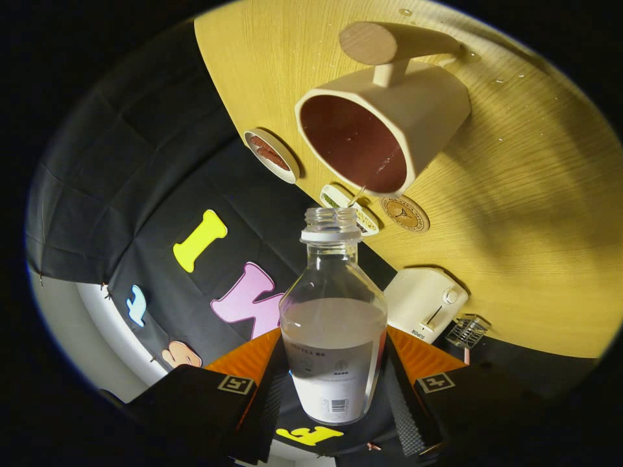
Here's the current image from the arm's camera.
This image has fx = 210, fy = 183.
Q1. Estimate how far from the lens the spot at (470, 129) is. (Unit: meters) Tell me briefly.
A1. The spot at (470, 129) sits 0.120 meters from the camera.

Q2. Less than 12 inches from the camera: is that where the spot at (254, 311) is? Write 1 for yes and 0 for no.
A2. 0

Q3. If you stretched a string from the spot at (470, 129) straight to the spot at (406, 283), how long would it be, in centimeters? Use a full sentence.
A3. Measured point to point, the spot at (470, 129) and the spot at (406, 283) are 38.5 centimeters apart.

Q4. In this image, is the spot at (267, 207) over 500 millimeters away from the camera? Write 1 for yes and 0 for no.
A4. 1

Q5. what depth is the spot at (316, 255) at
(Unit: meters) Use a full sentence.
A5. The spot at (316, 255) appears at a camera distance of 0.110 meters.

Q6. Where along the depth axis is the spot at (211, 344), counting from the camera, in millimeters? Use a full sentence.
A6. The distance from the camera to the spot at (211, 344) is 755 millimeters.

